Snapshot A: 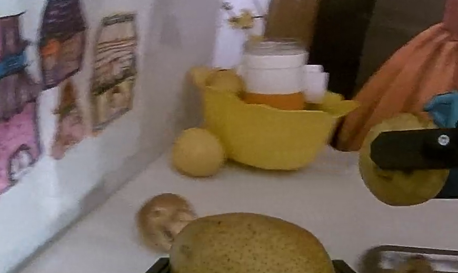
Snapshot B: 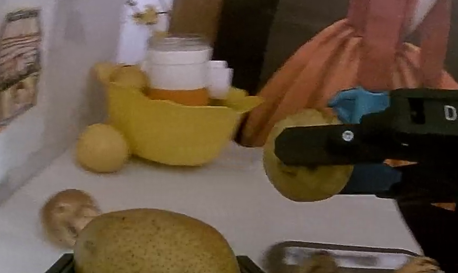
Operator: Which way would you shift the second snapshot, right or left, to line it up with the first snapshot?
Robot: Right.
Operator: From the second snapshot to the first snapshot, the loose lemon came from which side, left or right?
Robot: Left.
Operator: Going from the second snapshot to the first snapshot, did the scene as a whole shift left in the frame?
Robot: No.
